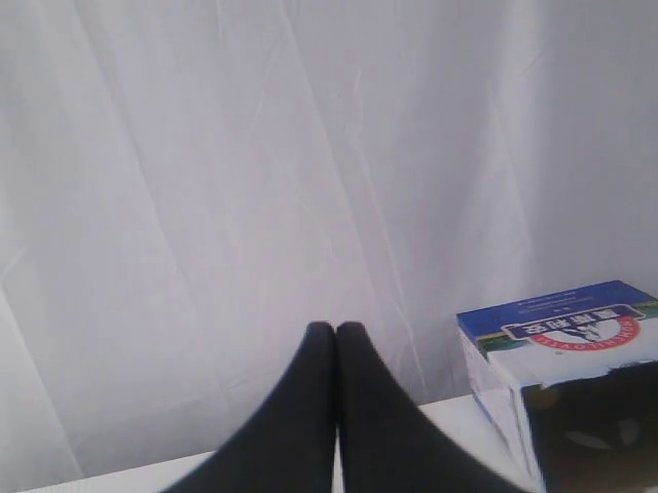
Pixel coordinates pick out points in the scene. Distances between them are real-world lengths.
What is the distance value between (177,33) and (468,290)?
573 mm

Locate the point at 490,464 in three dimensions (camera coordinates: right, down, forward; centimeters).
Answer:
(19.5, 28.8, 61.0)

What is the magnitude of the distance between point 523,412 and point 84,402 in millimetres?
657

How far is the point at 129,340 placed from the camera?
0.792m

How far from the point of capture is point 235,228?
76.2 cm

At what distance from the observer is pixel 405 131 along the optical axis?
74.1cm

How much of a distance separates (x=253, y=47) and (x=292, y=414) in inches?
27.30

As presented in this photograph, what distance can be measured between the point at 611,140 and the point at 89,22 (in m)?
0.755

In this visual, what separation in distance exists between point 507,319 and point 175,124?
53.4 cm

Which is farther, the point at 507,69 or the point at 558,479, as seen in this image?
the point at 507,69

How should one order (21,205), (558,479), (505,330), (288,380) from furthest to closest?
(21,205)
(505,330)
(558,479)
(288,380)

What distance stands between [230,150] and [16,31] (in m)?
0.326

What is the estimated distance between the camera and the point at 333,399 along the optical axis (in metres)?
0.087

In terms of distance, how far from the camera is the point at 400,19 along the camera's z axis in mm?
707

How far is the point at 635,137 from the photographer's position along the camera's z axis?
746mm

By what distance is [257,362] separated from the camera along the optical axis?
31.80 inches

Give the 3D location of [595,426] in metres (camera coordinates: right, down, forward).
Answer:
(0.276, 0.209, 0.526)

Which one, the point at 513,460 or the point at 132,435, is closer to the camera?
the point at 513,460

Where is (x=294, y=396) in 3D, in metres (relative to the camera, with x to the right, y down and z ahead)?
(-0.005, 0.028, 0.083)

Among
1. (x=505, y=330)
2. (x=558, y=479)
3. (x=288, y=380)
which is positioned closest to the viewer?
(x=288, y=380)

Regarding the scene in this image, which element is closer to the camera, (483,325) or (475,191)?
(483,325)

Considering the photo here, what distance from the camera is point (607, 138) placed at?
74.7 centimetres

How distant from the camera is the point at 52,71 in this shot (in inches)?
27.87
